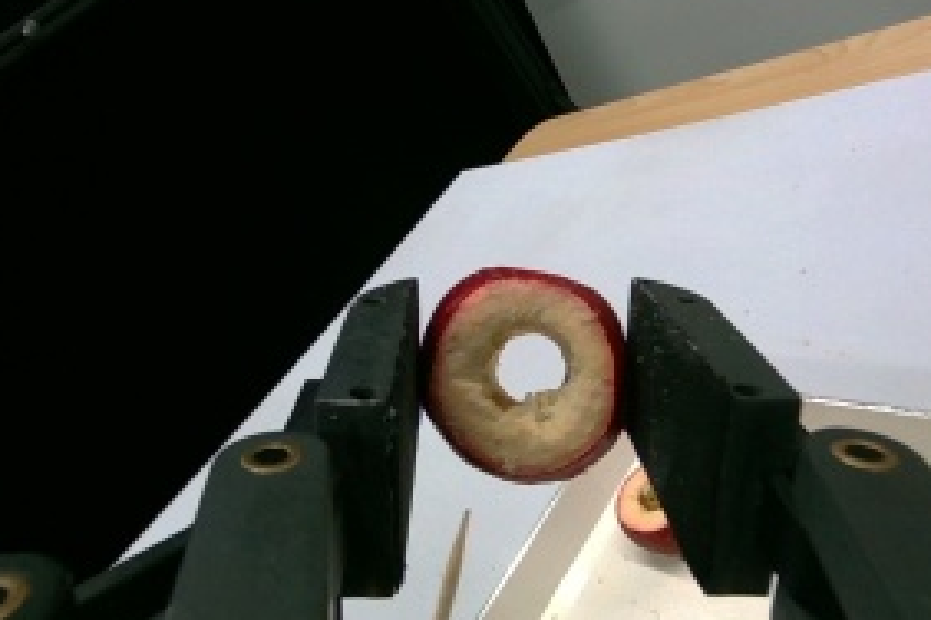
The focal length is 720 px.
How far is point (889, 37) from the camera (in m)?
0.414
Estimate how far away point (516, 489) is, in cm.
30.1
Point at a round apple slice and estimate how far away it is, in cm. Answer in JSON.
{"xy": [529, 436], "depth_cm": 8.1}
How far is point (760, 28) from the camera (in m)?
1.514
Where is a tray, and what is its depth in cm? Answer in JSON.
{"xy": [599, 615], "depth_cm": 23.0}
